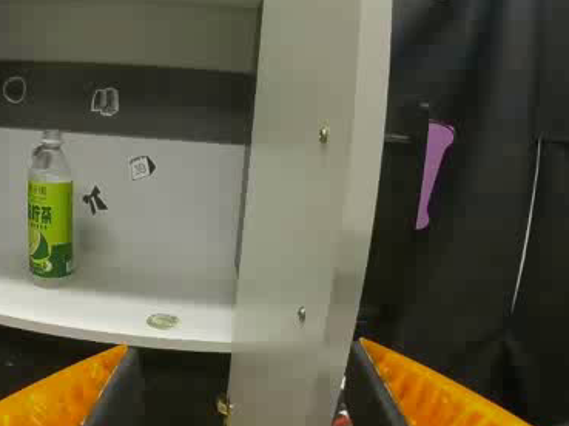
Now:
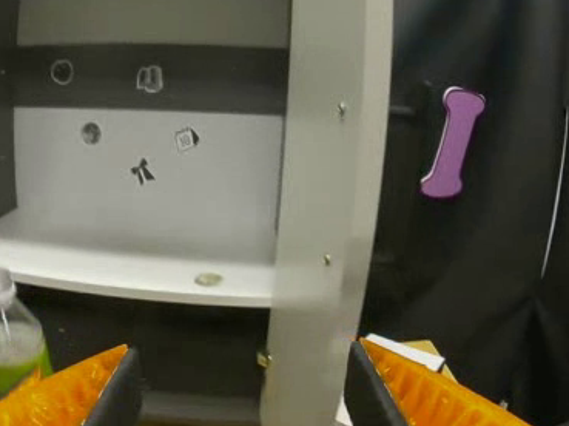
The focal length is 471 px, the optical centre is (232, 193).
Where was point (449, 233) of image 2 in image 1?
[416, 267]
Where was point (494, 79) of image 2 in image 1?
[464, 111]
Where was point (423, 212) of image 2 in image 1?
[388, 246]
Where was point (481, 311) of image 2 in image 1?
[451, 342]
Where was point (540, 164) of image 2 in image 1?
[510, 196]
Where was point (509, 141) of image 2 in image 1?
[478, 174]
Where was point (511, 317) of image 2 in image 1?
[481, 349]
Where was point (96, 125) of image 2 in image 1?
[48, 148]
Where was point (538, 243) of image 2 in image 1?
[508, 276]
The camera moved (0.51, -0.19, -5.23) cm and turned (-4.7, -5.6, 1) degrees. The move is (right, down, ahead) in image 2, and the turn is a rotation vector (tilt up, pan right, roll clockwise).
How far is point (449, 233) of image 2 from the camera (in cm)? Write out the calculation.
Match in image 1: (416, 267)
Lens distortion: too large to triangulate
Estimated depth ≈ 107.0 cm
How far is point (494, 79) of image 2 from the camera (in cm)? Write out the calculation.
Match in image 1: (464, 111)
Lens distortion: too large to triangulate
Estimated depth ≈ 99.1 cm
